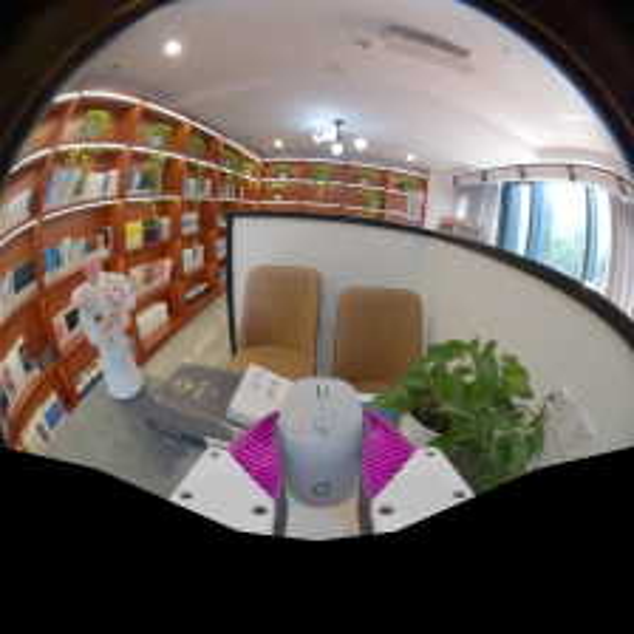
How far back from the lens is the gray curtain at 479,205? 294.1 centimeters from the camera.
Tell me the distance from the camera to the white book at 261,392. The camera is 48.1 centimeters from the white book at 261,392.
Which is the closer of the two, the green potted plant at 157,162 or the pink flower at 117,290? The pink flower, it seems.
